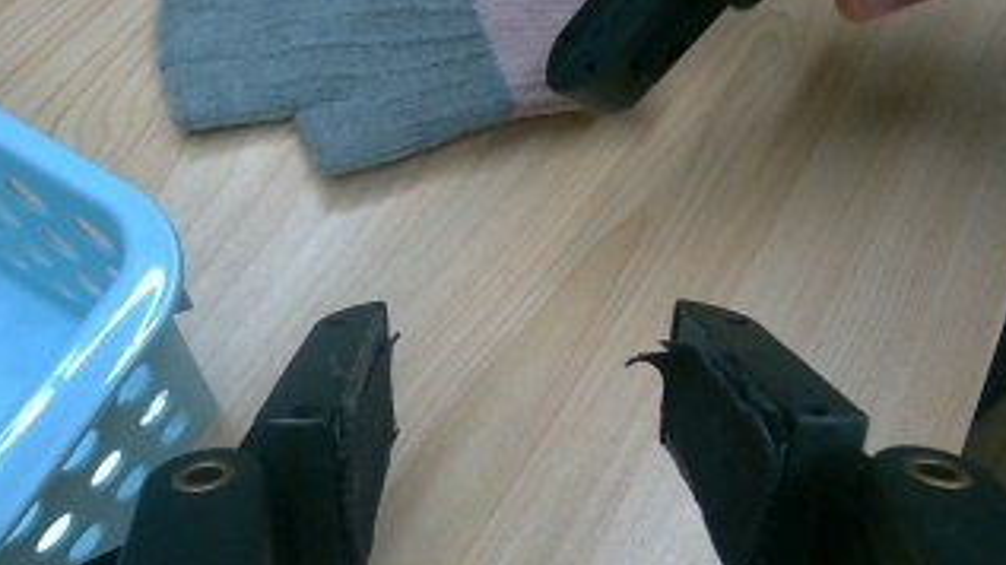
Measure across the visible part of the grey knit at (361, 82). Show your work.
Physical span ≈ 10.6 cm
Edges: (166, 82), (503, 82)
Span in the image = 503 - 166 = 337 px
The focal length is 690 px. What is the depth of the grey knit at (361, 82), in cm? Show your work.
Depth = focal length * physical span / span in the image = 690 * 10.6 / 337 = 21.7 cm
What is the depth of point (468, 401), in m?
0.195
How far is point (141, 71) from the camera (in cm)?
22.1
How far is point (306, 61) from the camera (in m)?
0.222
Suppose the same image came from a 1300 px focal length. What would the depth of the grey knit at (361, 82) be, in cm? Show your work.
Depth = focal length * physical span / span in the image = 1300 * 10.6 / 337 = 40.9 cm
